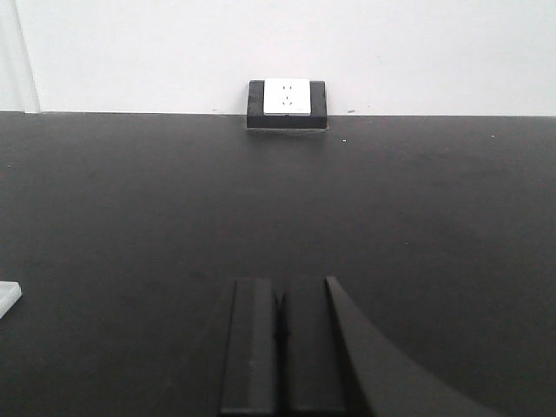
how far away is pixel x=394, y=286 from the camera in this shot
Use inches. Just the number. 15.1
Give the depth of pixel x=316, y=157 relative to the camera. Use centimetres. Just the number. 65.9
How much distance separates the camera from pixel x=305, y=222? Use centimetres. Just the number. 48.3
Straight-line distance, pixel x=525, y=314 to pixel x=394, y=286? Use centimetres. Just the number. 10.3
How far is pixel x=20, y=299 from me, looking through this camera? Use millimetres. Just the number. 366
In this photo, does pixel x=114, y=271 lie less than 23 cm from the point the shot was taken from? No
